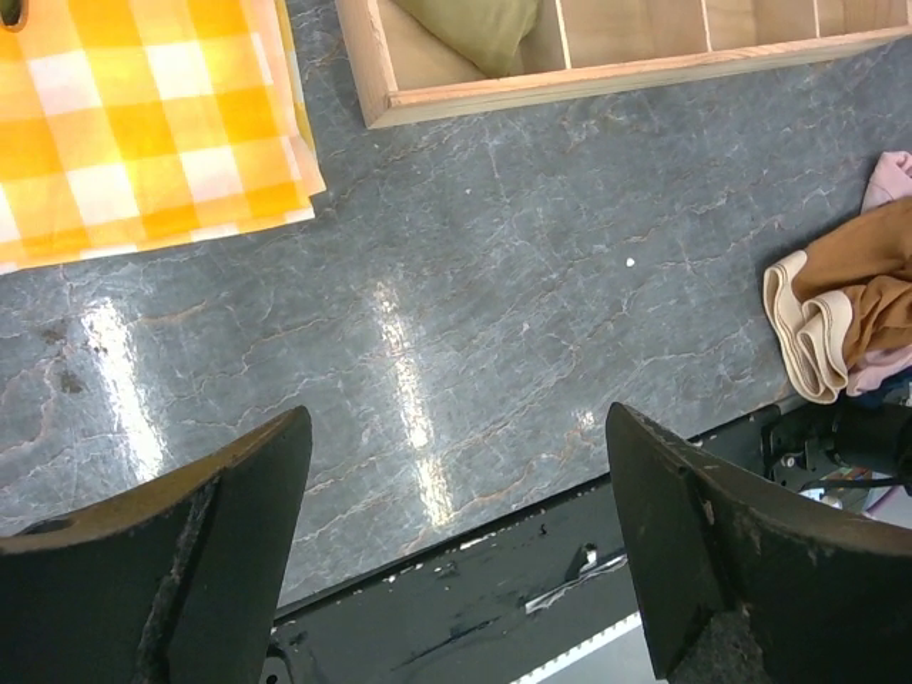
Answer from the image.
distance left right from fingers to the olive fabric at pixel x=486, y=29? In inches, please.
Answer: 0.6 inches right
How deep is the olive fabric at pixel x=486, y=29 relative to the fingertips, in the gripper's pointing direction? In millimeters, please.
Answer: 247 millimeters
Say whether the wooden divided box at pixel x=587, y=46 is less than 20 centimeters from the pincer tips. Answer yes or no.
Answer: no
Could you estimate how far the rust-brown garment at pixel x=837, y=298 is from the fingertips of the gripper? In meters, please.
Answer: 0.446 meters
